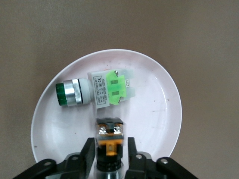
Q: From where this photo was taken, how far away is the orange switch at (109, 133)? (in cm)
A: Estimated at 13.9 cm.
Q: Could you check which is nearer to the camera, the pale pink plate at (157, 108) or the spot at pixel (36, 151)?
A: The spot at pixel (36, 151).
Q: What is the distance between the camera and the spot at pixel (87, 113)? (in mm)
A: The camera is 174 mm from the spot at pixel (87, 113).
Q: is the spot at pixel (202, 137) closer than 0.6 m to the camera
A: Yes
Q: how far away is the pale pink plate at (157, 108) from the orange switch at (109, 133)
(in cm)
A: They're about 9.4 cm apart.
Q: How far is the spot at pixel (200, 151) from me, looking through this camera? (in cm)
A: Approximately 25.6 cm.
